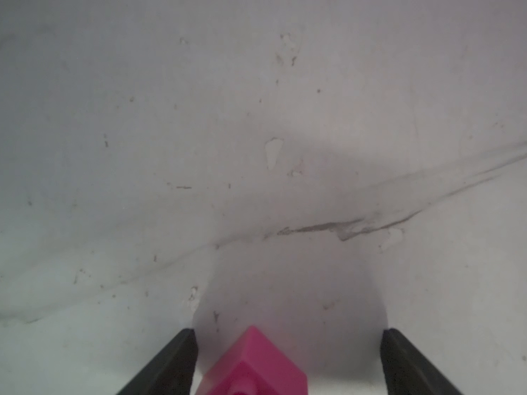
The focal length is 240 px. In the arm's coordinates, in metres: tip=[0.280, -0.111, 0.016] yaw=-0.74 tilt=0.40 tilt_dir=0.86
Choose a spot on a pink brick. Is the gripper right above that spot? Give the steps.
Pink brick: pixel (253, 387)
Spot straight below the gripper: (292, 340)
Error right in the picture: about -0.012 m
Error up in the picture: about 0.000 m
Picture right, in the arm's axes = (cos(yaw), sin(yaw)) = (cos(-0.74), sin(-0.74)) = (0.738, -0.674)
Picture up, in the arm's axes = (-sin(yaw), cos(yaw)) = (0.674, 0.738)
Move = error right * picture right + error up * picture up = -0.012 * (0.738, -0.674) + 0.000 * (0.674, 0.738) = (-0.009, 0.008) m
New position = tip + move = (0.280, -0.111) + (-0.009, 0.008) = (0.271, -0.103) m
Distance to move = sqrt((-0.009)^2 + 0.008^2) = 0.012 m
Lined up (within 0.02 m)? 0.012 < 0.02, so yes
